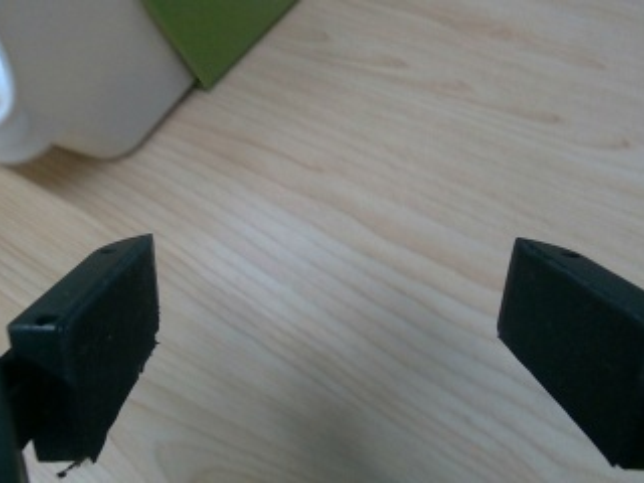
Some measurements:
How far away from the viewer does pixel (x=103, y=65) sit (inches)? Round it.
About 6 inches.
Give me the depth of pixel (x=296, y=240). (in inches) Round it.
About 7 inches.
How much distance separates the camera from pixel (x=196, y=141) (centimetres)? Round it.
About 21 centimetres.
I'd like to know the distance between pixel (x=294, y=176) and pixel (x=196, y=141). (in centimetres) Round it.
About 5 centimetres.
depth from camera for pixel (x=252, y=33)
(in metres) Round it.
About 0.24 metres.
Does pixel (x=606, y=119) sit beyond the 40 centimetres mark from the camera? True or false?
False.
